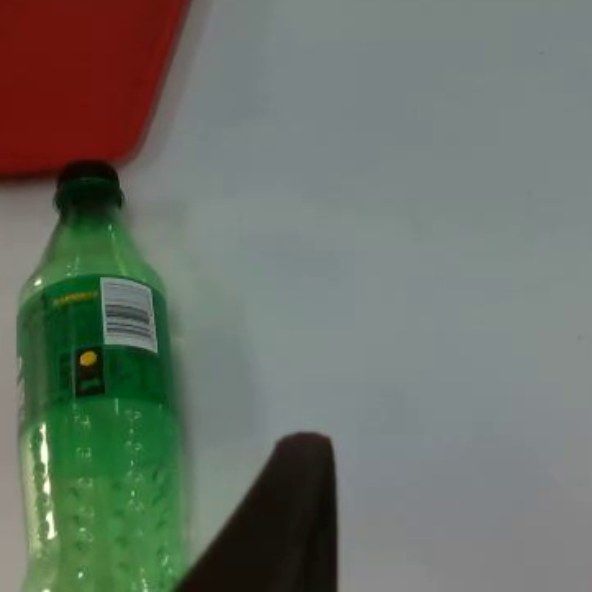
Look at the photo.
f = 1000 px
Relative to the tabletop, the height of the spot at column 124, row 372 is 5 centimeters.
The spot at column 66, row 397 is 6 centimeters above the tabletop.
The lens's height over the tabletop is 39 centimeters.
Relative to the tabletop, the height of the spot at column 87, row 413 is 6 centimeters.
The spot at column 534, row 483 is 0 centimeters above the tabletop.
